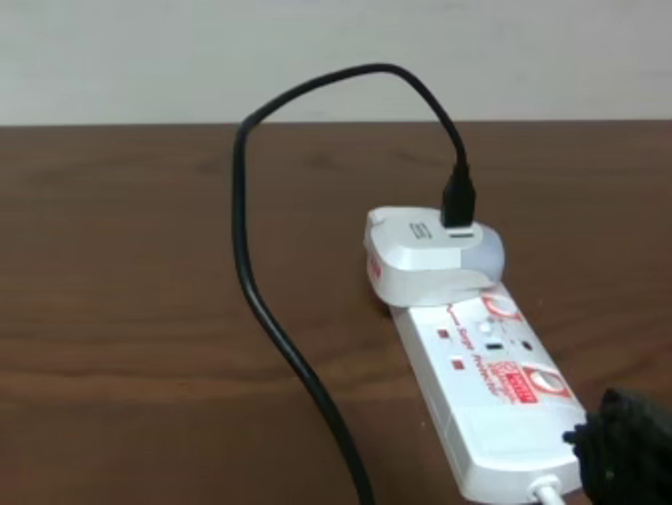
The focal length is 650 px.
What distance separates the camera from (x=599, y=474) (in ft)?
0.299

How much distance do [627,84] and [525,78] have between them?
0.103 m

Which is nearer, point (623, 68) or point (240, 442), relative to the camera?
point (240, 442)

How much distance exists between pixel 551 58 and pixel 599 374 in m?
0.371

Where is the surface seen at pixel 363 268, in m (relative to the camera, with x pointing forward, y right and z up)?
(0.423, 0.016, -0.010)

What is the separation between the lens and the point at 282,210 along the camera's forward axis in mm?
478

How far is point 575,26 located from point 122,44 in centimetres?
41.2

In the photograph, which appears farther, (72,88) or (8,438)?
(72,88)

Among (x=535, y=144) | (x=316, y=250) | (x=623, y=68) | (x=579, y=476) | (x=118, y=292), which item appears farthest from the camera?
(x=623, y=68)

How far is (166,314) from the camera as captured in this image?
1.218ft

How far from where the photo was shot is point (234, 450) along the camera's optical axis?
296 millimetres

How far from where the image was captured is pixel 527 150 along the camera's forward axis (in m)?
0.588

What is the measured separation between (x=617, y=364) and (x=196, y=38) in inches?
16.31

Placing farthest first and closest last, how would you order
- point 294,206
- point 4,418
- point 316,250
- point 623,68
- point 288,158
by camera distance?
1. point 623,68
2. point 288,158
3. point 294,206
4. point 316,250
5. point 4,418

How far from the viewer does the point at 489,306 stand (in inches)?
14.19

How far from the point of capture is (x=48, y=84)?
21.83 inches

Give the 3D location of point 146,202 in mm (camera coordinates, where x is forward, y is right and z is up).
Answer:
(475, -144, 38)

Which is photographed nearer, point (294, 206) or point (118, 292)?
point (118, 292)

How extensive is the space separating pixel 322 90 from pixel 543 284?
0.287 m

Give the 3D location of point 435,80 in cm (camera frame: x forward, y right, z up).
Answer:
(61.9, 9.1, 16.2)

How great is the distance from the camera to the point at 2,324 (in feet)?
1.155

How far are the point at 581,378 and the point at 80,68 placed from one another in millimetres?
466

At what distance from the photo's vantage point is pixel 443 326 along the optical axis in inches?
13.58
